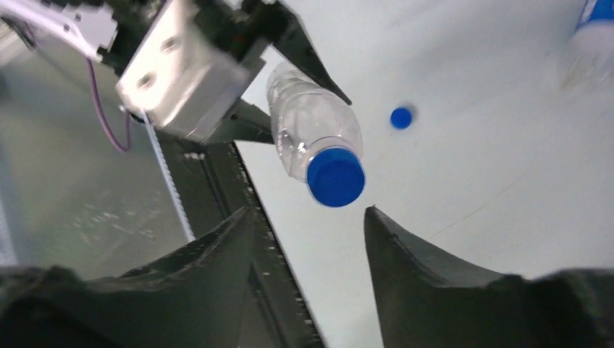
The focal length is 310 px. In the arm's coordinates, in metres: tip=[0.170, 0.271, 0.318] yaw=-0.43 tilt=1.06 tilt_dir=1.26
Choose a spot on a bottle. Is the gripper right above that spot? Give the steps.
Bottle: at (314, 122)
Where the gripper would land: (357, 219)
Offset right in the image ≈ -0.002 m
Offset up in the image ≈ 0.053 m
Image right, in the arm's axes = (cos(yaw), sin(yaw)) = (cos(-0.43), sin(-0.43)) = (0.909, -0.417)
Image up, in the arm's axes = (-sin(yaw), cos(yaw)) = (0.417, 0.909)
Move = offset right × image right + offset up × image up = -0.002 × (0.909, -0.417) + 0.053 × (0.417, 0.909) = (0.020, 0.049) m
New position = tip + move = (0.170, 0.271) + (0.020, 0.049) = (0.190, 0.320) m
Length of the move = √(0.020² + 0.049²) = 0.053 m
Lined up (within 0.02 m)? 0.053 ≥ 0.02, so no
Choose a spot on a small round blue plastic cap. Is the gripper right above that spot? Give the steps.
Small round blue plastic cap: at (402, 116)
Where the gripper would land: (357, 219)
Offset right in the image ≈ 0.070 m
Offset up in the image ≈ 0.145 m
Image right, in the arm's axes = (cos(yaw), sin(yaw)) = (cos(-0.43), sin(-0.43)) = (0.909, -0.417)
Image up, in the arm's axes = (-sin(yaw), cos(yaw)) = (0.417, 0.909)
Move = offset right × image right + offset up × image up = 0.070 × (0.909, -0.417) + 0.145 × (0.417, 0.909) = (0.124, 0.103) m
New position = tip + move = (0.170, 0.271) + (0.124, 0.103) = (0.294, 0.374) m
Length of the move = √(0.124² + 0.103²) = 0.161 m
Lined up (within 0.02 m)? 0.161 ≥ 0.02, so no
